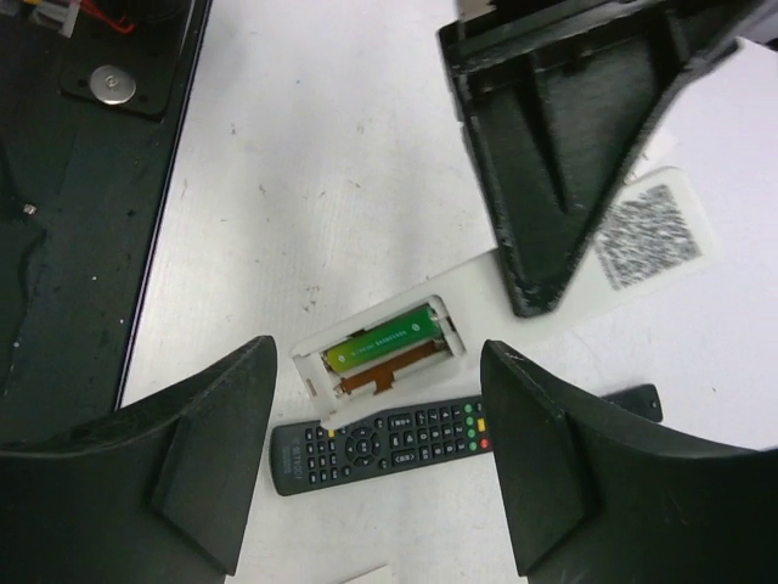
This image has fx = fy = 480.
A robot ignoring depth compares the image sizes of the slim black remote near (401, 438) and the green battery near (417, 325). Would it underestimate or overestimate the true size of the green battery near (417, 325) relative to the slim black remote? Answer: Overestimate
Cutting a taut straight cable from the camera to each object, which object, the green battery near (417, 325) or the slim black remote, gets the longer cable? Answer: The slim black remote
